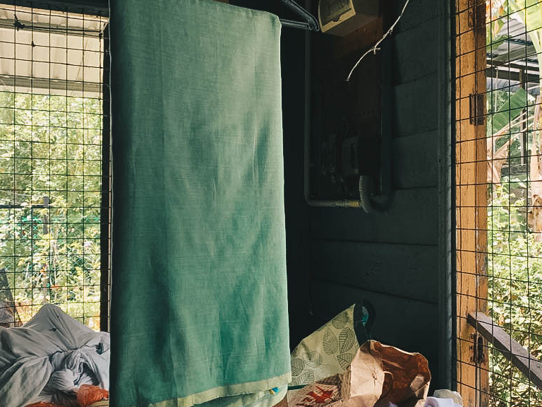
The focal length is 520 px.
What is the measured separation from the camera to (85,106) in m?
5.60

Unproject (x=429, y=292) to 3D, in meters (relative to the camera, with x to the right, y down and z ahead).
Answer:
(0.53, 0.30, 1.75)

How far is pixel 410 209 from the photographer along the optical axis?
1.85 meters

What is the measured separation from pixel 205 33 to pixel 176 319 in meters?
0.54

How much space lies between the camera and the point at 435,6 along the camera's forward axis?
1723 mm

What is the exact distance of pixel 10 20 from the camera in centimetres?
244

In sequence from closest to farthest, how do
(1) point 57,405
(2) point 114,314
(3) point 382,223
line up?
(2) point 114,314
(1) point 57,405
(3) point 382,223

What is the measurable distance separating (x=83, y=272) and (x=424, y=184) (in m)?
1.67

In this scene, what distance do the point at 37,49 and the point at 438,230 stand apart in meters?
2.54

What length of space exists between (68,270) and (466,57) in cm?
181

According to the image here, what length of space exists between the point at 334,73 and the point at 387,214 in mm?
728

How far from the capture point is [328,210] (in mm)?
2476

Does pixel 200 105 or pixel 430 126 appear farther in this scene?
pixel 430 126

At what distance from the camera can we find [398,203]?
1.91m

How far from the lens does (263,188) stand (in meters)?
1.07

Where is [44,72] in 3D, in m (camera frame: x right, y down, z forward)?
(-1.34, -0.78, 3.14)

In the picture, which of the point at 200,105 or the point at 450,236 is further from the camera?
the point at 450,236

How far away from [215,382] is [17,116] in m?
5.68

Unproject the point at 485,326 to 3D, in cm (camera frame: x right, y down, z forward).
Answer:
(64, 37, 154)

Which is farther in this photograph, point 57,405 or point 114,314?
point 57,405

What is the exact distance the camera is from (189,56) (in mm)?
981

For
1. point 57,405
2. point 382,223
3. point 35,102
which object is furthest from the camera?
point 35,102

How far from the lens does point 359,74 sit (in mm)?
2108
